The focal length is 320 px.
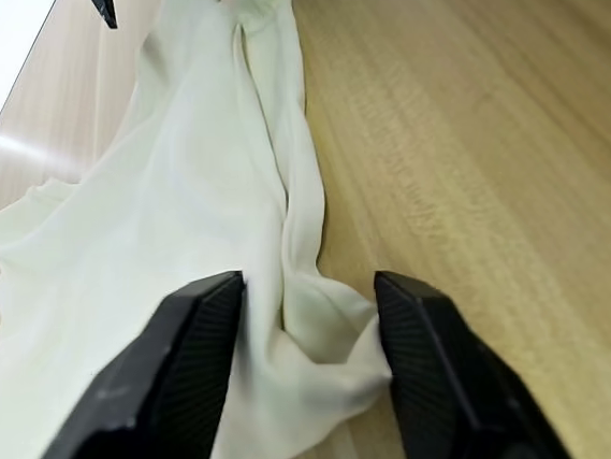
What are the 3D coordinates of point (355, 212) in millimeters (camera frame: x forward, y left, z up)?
(110, -17, 6)

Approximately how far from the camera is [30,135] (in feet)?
1.181

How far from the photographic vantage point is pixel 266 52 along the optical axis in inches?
6.22

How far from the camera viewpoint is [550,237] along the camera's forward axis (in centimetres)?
8.3

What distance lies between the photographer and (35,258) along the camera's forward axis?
0.202m

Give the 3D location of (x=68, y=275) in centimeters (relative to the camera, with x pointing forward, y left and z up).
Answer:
(18.7, 13.7, -2.7)

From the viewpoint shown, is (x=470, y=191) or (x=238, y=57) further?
(x=238, y=57)

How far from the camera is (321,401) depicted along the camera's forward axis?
3.00 inches

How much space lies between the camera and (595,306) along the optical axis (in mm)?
74

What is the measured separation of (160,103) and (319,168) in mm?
130

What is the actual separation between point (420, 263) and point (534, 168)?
4.0cm

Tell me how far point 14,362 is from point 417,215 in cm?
23.3

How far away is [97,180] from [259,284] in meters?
0.151

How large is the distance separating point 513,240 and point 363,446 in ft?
0.217

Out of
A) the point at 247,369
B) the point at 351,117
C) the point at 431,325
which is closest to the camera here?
the point at 431,325

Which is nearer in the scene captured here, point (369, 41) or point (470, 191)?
point (470, 191)

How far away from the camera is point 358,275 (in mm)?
98

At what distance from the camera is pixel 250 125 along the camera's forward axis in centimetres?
14.4

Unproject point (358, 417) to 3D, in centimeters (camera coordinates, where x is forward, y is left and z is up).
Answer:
(8.2, -1.4, -4.8)

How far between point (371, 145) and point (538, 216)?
2.17 inches

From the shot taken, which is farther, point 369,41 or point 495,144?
point 369,41

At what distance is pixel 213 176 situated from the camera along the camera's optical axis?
14.0 centimetres

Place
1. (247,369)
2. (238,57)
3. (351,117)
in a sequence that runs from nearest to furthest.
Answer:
(247,369) < (351,117) < (238,57)
